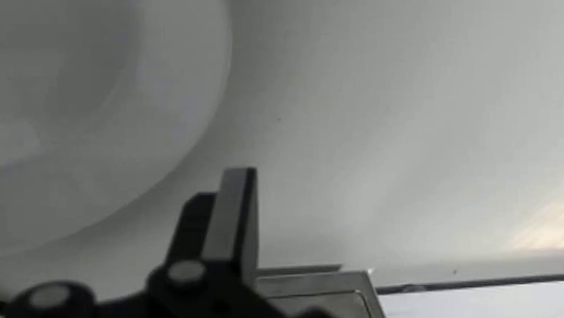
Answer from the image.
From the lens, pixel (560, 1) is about 0.305 meters away.
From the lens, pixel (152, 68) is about 0.269 meters away.
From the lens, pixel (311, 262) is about 0.418 meters away.
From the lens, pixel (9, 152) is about 0.281 meters away.
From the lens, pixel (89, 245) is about 0.344 meters away.
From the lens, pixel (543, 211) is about 0.453 meters away.
